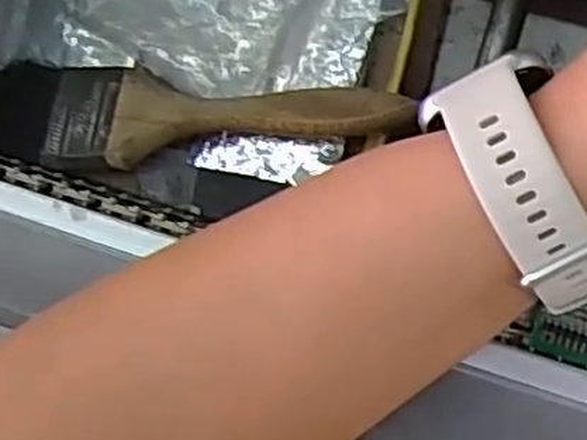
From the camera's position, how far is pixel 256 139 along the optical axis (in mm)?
381

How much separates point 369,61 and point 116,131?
0.112 m

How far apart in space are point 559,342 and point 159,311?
12.8 cm

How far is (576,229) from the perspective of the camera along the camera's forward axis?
7.48 inches

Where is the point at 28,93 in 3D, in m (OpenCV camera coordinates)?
(-0.114, -0.056, 0.387)

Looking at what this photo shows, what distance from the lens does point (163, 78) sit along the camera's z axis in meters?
0.387

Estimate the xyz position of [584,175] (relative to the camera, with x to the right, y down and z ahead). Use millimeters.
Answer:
(66, -10, 184)

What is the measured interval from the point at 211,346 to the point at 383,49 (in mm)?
195

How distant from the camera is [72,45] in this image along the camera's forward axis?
40.5cm

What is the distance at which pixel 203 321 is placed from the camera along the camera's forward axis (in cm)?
22.1

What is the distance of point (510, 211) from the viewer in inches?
7.48

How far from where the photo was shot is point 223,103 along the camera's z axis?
356 mm

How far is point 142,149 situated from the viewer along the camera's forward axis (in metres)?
0.369

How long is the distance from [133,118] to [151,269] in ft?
0.466

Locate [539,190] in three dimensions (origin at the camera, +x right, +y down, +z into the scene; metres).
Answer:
(0.057, -0.007, 0.188)

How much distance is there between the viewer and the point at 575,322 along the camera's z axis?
26.3 centimetres
